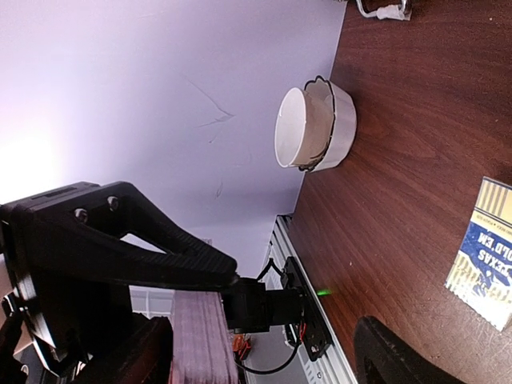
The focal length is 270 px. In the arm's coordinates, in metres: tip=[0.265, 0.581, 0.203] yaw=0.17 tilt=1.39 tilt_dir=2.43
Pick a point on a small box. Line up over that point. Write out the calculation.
Small box: at (478, 279)
Where the gripper would land: (489, 293)
Gap right in the picture ≈ -0.006 m
Gap up in the picture ≈ 0.011 m
Picture right, in the arm's axes = (cos(yaw), sin(yaw)) = (cos(0.17), sin(0.17)) = (0.986, 0.169)
Picture up, in the arm's axes = (-sin(yaw), cos(yaw)) = (-0.169, 0.986)
Move = gap right × picture right + gap up × picture up = -0.006 × (0.986, 0.169) + 0.011 × (-0.169, 0.986) = (-0.008, 0.010) m
Target = tip + move = (0.265, 0.581) + (-0.008, 0.010) = (0.257, 0.591) m
Length of the move = √((-0.008)² + 0.010²) = 0.013 m
Lined up before moving (within 0.02 m)? 0.013 < 0.02, so yes
